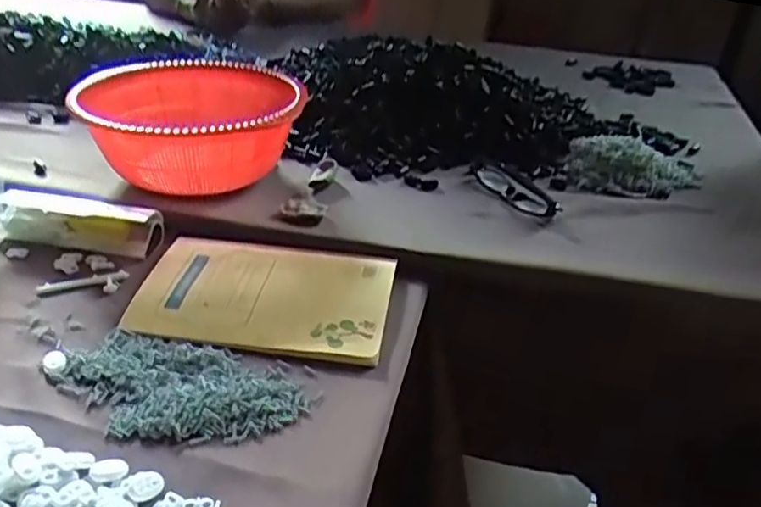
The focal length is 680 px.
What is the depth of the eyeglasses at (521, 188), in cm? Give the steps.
Opposite edges: (474, 164), (554, 217)
Real span ≈ 9.9 cm
Span in the image = sqrt((554 - 474)^2 + (217 - 164)^2) = 96 px
Distance from the camera = focal length * real span / span in the image = 680 * 9.9 / 96 = 70.1 cm
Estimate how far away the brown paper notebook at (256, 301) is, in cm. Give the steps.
Opposite edges: (143, 281), (388, 313)
Real span ≈ 20.8 cm
Span in the image = sqrt((388 - 143)^2 + (313 - 281)^2) = 247 px
Distance from the camera = focal length * real span / span in the image = 680 * 20.8 / 247 = 57.3 cm
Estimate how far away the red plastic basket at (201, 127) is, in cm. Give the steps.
Opposite edges: (64, 100), (307, 100)
Real span ≈ 25.9 cm
Span in the image = 307 - 64 = 243 px
Distance from the camera = focal length * real span / span in the image = 680 * 25.9 / 243 = 72.5 cm
